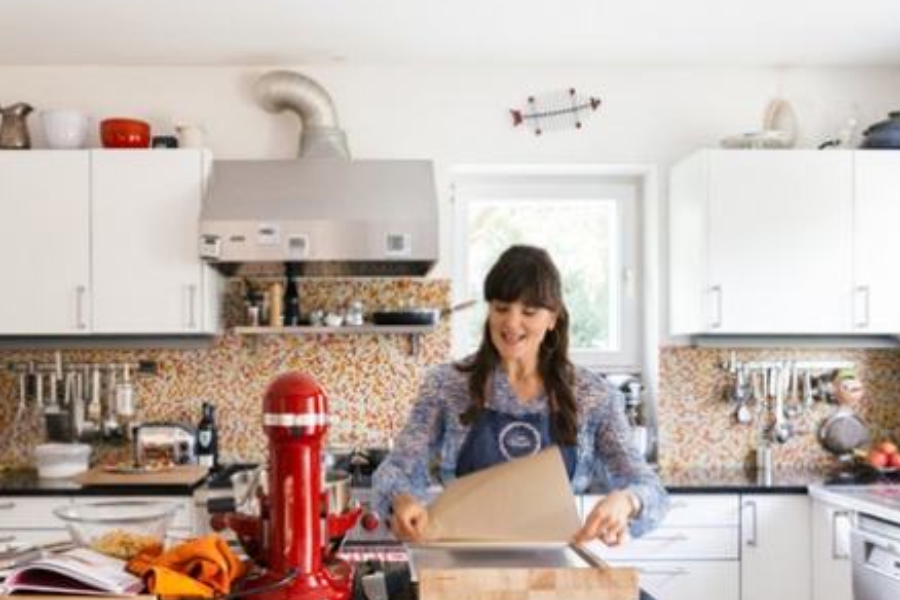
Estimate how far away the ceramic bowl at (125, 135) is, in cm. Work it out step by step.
Edges: (99, 133), (152, 133)
Actual span ≈ 21.4 cm
Span in the image = 152 − 99 = 53 px
Focal length ≈ 920 px
Distance = focal length × actual span / span in the image = 920 × 21.4 / 53 = 371.5 cm
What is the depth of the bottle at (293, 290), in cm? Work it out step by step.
Edges: (288, 262), (293, 326)
Actual span ≈ 27.2 cm
Span in the image = √((293 − 288)² + (326 − 262)²) = 64 px
Distance = focal length × actual span / span in the image = 920 × 27.2 / 64 = 391.0 cm
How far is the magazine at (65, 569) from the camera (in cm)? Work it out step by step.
Edges: (5, 579), (142, 582)
Actual span ≈ 19.8 cm
Span in the image = √((142 − 5)² + (582 − 579)²) = 137 px
Distance = focal length × actual span / span in the image = 920 × 19.8 / 137 = 133.0 cm
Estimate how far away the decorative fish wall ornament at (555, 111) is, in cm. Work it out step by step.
Edges: (510, 118), (602, 104)
Actual span ≈ 40.2 cm
Span in the image = √((602 − 510)² + (118 − 104)²) = 93 px
Distance = focal length × actual span / span in the image = 920 × 40.2 / 93 = 397.7 cm
